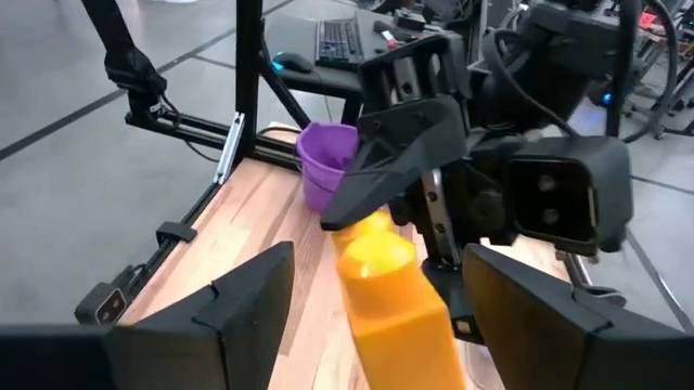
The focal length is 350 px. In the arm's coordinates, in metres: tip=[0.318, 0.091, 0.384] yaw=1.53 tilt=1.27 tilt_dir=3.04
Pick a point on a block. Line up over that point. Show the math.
Block: at (396, 303)
Where the gripper would land: (379, 265)
Error right in the picture ≈ 0.006 m
Error up in the picture ≈ -0.009 m
Picture right, in the arm's axes = (cos(yaw), sin(yaw)) = (cos(1.53), sin(1.53)) = (0.041, 0.999)
Picture up, in the arm's axes = (-sin(yaw), cos(yaw)) = (-0.999, 0.041)
Move = error right × picture right + error up × picture up = 0.006 × (0.041, 0.999) + (-0.009) × (-0.999, 0.041) = (0.009, 0.006) m
Target = tip + move = (0.318, 0.091) + (0.009, 0.006) = (0.327, 0.097) m
Length of the move = √(0.009² + 0.006²) = 0.011 m
Lined up to begin with (within 0.02 m)? 0.011 < 0.02, so yes
